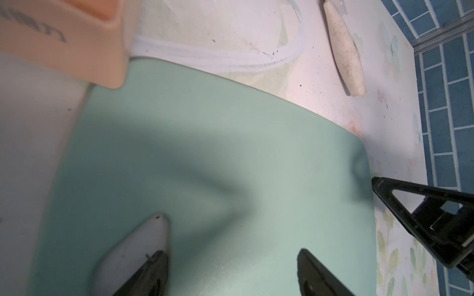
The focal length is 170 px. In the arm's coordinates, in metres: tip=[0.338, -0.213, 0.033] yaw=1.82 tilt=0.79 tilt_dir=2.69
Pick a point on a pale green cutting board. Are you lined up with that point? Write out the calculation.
Pale green cutting board: at (186, 145)
Spot straight below the gripper: (216, 236)
Offset right in the picture: about -0.022 m
Offset up in the picture: about 0.057 m
Picture right, in the arm's axes = (cos(yaw), sin(yaw)) = (cos(1.82), sin(1.82)) = (-0.247, 0.969)
Picture up, in the arm's axes = (-sin(yaw), cos(yaw)) = (-0.969, -0.247)
Move = offset right * picture right + offset up * picture up = -0.022 * (-0.247, 0.969) + 0.057 * (-0.969, -0.247) = (-0.050, -0.035) m
New position = tip + move = (0.338, -0.213) + (-0.050, -0.035) = (0.288, -0.248) m
Distance to move = sqrt((-0.050)^2 + (-0.035)^2) = 0.061 m
Lined up (within 0.02 m)? 0.061 >= 0.02, so no
